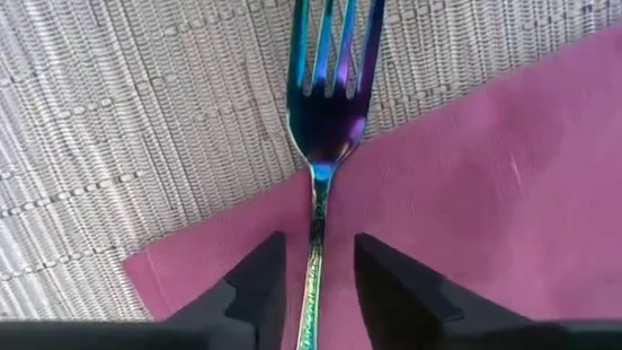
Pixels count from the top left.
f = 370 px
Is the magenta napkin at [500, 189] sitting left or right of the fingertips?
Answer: right
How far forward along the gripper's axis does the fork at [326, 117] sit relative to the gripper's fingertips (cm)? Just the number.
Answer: 0.9
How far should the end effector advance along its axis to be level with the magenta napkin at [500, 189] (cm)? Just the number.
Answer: 2.0
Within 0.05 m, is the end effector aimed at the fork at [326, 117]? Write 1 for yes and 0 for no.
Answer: 1
